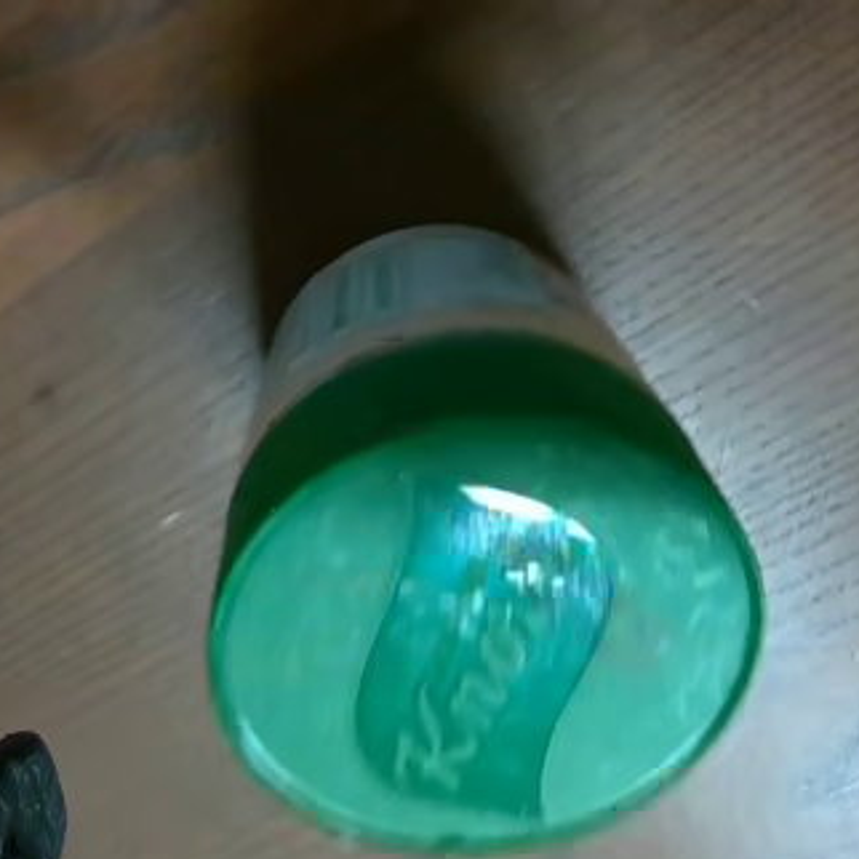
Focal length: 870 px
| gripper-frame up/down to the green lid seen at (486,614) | Up by 0.6 inches. |
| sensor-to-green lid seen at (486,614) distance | 3.8 inches. |
